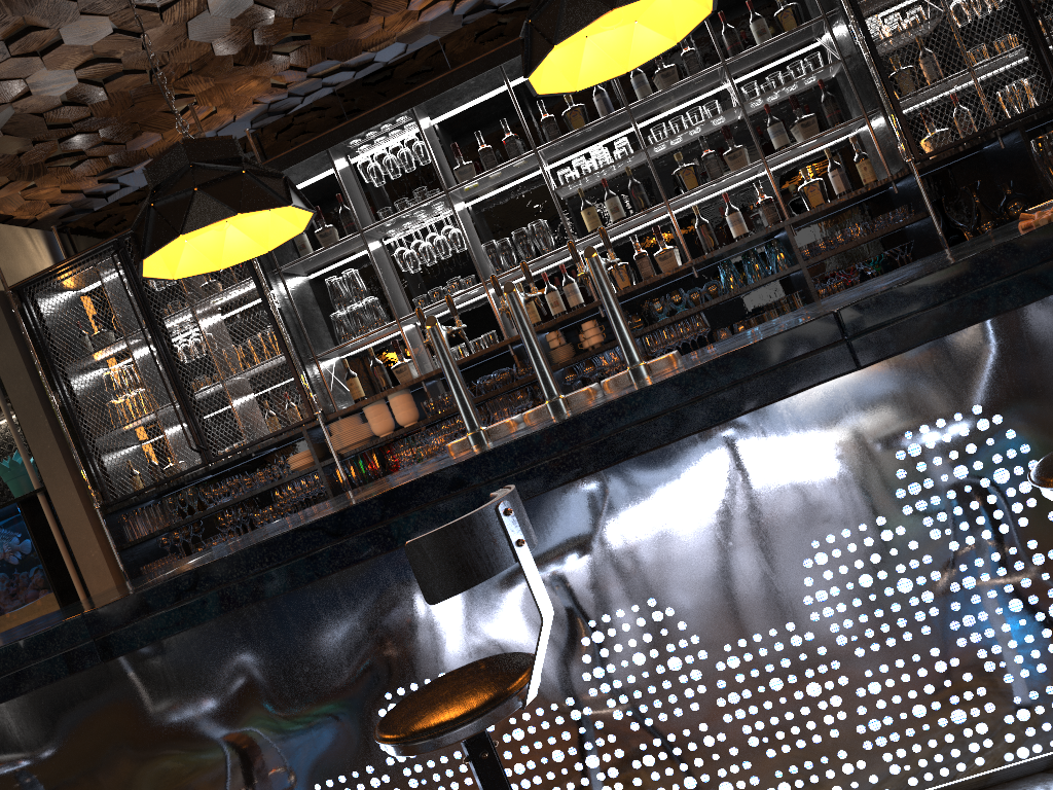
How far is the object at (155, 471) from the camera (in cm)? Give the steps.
Opposite edges: (150, 455), (160, 483)
True size: about 19.4 cm
Size in pixels = sqrt((160 - 150)^2 + (483 - 455)^2) = 30 px
Focal length: about 910 px
Depth = focal length * true size / size in pixels = 910 * 19.4 / 30 = 588.5 cm
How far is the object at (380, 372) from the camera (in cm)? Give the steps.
Opposite edges: (369, 348), (387, 389)
True size: about 27.6 cm
Size in pixels = sqrt((387 - 369)^2 + (389 - 348)^2) = 45 px
Depth = focal length * true size / size in pixels = 910 * 27.6 / 45 = 558.1 cm
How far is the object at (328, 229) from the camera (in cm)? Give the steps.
Opposite edges: (315, 206), (335, 244)
True size: about 25.8 cm
Size in pixels = sqrt((335 - 315)^2 + (244 - 206)^2) = 43 px
Depth = focal length * true size / size in pixels = 910 * 25.8 / 43 = 546.0 cm
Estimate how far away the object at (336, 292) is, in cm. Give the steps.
Opposite edges: (331, 276), (343, 309)
True size: about 21.5 cm
Size in pixels = sqrt((343 - 331)^2 + (309 - 276)^2) = 35 px
Depth = focal length * true size / size in pixels = 910 * 21.5 / 35 = 559.0 cm
